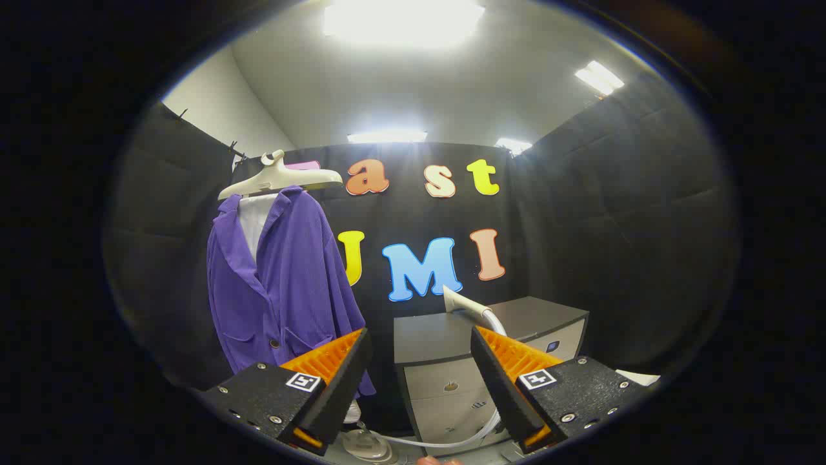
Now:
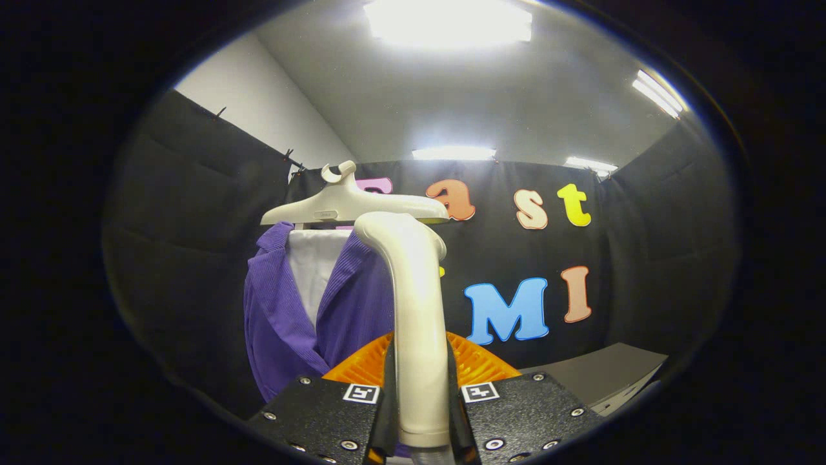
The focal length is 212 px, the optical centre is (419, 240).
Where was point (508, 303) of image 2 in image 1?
[421, 261]
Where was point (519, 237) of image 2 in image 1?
[429, 205]
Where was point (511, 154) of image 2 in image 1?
[442, 135]
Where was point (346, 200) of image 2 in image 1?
[277, 176]
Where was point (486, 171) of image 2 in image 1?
[401, 151]
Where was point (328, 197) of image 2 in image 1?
[266, 174]
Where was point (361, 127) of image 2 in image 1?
[299, 113]
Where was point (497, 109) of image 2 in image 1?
[430, 94]
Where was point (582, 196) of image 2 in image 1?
[491, 170]
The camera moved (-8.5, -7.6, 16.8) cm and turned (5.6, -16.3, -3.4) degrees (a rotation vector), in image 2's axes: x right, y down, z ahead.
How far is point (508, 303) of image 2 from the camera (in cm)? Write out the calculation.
Same point in image 1: (421, 261)
Lens distortion: too large to triangulate
Estimated depth ≈ 75.5 cm
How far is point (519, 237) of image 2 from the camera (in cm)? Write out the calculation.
Same point in image 1: (429, 205)
Lens distortion: too large to triangulate
Estimated depth ≈ 85.5 cm
